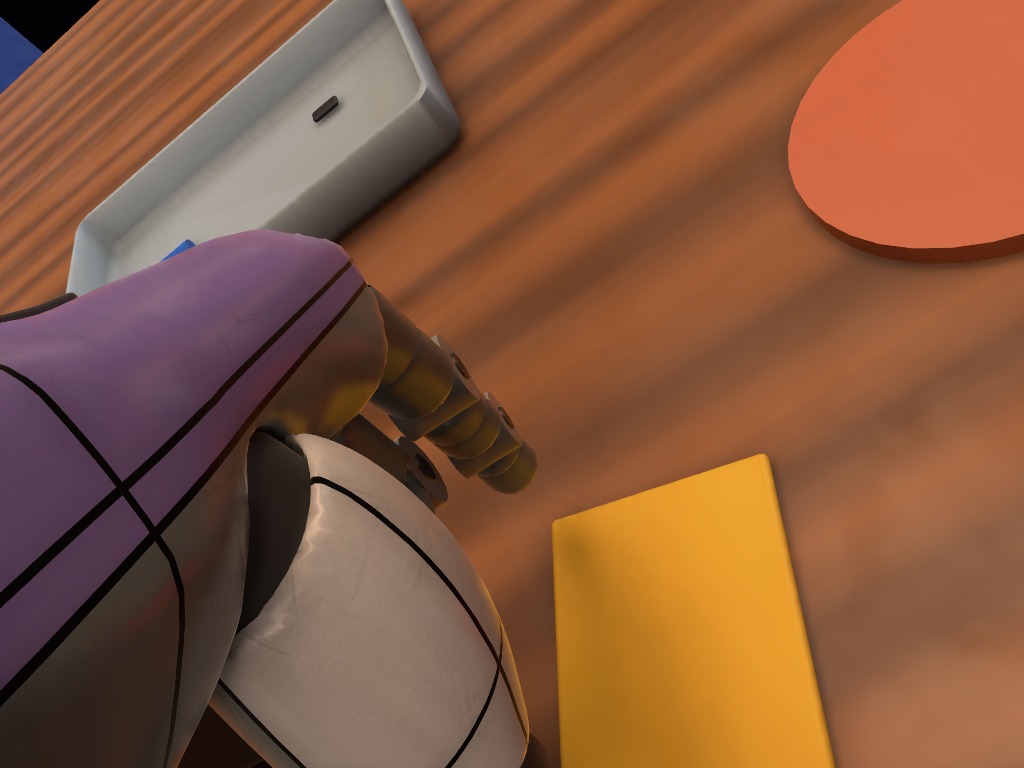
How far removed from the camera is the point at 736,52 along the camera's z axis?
307 mm

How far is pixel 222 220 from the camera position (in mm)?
466

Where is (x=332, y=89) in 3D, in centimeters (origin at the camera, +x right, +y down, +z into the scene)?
(-9.3, -15.3, 47.4)

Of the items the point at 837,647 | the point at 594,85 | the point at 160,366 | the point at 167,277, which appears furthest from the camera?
the point at 594,85

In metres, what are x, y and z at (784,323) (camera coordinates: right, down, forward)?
(0.071, -0.016, 0.237)

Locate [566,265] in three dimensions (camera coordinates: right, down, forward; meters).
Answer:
(0.018, -0.039, 0.299)

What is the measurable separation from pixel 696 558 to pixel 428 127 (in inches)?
8.83

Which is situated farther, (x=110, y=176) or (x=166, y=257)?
(x=110, y=176)

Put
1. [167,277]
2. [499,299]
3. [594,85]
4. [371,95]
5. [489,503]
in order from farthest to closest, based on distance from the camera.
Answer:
1. [371,95]
2. [594,85]
3. [499,299]
4. [489,503]
5. [167,277]

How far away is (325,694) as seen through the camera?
0.287ft

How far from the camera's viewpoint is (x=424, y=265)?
1.134 feet

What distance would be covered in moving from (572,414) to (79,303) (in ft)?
0.59

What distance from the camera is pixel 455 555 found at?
9.9cm

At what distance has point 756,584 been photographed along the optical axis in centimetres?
20.0

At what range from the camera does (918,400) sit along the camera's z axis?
0.20 meters

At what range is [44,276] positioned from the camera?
23.02 inches

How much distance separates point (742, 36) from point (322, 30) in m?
0.25

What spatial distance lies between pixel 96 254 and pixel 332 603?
481 millimetres

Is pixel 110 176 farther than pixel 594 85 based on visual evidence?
Yes

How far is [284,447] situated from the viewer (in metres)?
0.09

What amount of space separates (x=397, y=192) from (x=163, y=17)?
1.624 ft

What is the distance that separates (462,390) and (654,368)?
0.301ft

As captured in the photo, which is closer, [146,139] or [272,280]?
[272,280]
